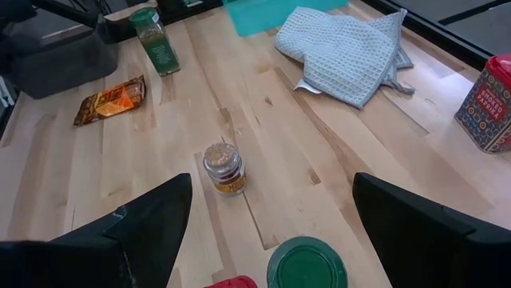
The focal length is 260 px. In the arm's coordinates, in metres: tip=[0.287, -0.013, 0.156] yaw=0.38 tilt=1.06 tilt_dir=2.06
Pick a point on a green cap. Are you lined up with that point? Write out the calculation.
Green cap: pixel (307, 262)
Where the gripper would land if it went straight down: (293, 238)
Gap right in the image ≈ 0.007 m
Gap up in the image ≈ -0.015 m
Image right, in the arm's axes = (cos(yaw), sin(yaw)) = (cos(0.38), sin(0.38)) = (0.929, 0.371)
Image up, in the arm's axes = (-sin(yaw), cos(yaw)) = (-0.371, 0.929)
Move = gap right · image right + gap up · image up = 0.007 · (0.929, 0.371) + (-0.015) · (-0.371, 0.929) = (0.012, -0.011) m
New position = tip + move = (0.287, -0.013) + (0.012, -0.011) = (0.299, -0.024) m
Distance to move = √(0.012² + (-0.011)²) = 0.016 m
Lined up (within 0.02 m)? 0.016 < 0.02, so yes
